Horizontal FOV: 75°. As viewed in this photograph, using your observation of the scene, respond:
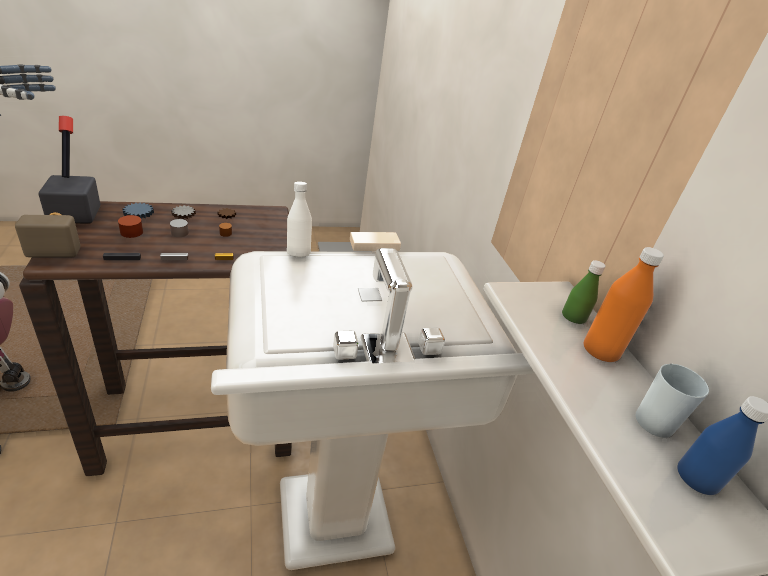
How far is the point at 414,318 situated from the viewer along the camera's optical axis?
1117mm

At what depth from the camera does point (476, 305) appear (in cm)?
120.1

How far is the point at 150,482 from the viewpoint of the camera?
1727 millimetres

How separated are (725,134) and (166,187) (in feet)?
9.44

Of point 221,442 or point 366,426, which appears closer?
point 366,426

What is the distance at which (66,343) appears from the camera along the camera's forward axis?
1.39 metres

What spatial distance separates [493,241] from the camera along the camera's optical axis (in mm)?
1478

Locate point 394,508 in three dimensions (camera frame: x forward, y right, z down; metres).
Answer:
(1.778, 0.038, 0.789)

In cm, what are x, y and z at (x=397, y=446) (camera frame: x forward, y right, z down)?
(199.5, 5.4, 63.6)

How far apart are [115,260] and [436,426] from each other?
0.94 metres

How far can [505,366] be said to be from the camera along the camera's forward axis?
1.02 metres

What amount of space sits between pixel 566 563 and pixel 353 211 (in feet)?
8.34

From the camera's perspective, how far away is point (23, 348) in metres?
2.10

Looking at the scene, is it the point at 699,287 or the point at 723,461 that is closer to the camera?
the point at 723,461

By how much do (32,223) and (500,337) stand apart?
117.1 cm

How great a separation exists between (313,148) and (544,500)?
239.3 cm

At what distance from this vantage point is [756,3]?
705mm

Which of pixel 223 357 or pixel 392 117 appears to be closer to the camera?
pixel 223 357

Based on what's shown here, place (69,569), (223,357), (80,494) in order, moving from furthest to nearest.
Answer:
(223,357)
(80,494)
(69,569)

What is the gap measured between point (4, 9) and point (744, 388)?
3125mm

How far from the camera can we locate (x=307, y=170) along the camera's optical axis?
10.132 feet

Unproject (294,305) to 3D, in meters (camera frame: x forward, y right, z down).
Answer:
(1.094, -0.197, 0.039)

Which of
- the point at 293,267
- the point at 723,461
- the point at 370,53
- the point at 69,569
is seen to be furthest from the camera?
the point at 370,53
